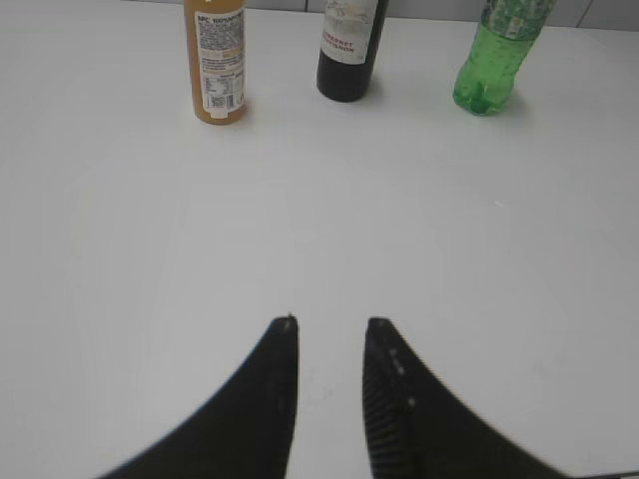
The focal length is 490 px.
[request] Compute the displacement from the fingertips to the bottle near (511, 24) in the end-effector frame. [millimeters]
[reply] 177 right, 80 up, 406 forward
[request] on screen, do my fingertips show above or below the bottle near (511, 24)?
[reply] below
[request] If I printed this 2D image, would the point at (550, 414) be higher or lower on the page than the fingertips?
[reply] lower
